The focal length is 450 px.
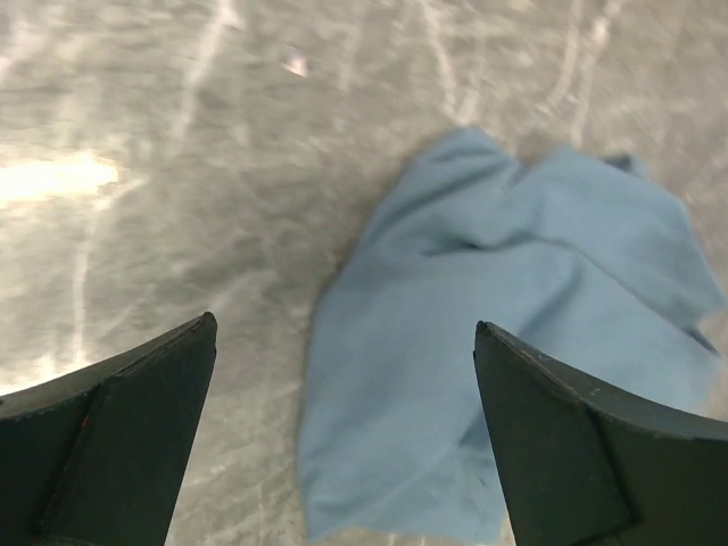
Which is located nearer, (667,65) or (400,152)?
(400,152)

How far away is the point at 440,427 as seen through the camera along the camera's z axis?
268mm

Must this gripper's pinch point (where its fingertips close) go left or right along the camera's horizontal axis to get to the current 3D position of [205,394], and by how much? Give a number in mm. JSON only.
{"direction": "left", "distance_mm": 44}

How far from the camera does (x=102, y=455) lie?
8.5cm

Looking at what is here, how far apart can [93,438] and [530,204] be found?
9.52 inches

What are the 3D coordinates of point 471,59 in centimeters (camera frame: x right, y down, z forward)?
(6.8, -13.4, 27.4)

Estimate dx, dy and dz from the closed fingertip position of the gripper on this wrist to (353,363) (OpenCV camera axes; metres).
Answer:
(0.001, 0.032, 0.103)

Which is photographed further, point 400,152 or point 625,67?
point 625,67

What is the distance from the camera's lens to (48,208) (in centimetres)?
19.4

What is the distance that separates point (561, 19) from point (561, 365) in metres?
0.292

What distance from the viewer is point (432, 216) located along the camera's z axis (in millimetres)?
239

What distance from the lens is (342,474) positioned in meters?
0.257

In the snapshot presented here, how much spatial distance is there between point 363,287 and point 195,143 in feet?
0.366

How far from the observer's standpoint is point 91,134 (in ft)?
0.646

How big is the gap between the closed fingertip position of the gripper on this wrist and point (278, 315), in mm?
105

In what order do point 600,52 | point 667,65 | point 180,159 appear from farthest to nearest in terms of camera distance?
point 667,65, point 600,52, point 180,159

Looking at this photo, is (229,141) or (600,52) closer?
(229,141)

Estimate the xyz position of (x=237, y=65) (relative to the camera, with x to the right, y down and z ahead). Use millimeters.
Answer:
(-62, -104, 218)

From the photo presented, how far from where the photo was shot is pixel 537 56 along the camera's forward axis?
29.5cm

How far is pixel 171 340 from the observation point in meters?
0.119

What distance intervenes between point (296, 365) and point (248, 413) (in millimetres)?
37

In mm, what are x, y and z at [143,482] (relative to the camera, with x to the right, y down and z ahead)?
(-50, 47, 101)

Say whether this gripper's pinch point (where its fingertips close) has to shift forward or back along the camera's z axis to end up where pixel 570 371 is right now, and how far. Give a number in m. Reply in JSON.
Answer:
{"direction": "back", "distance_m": 0.049}

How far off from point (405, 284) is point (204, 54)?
15.2cm

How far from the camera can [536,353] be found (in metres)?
0.113

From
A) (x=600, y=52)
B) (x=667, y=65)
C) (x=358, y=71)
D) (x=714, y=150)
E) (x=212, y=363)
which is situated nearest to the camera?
(x=212, y=363)

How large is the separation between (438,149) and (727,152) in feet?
1.074
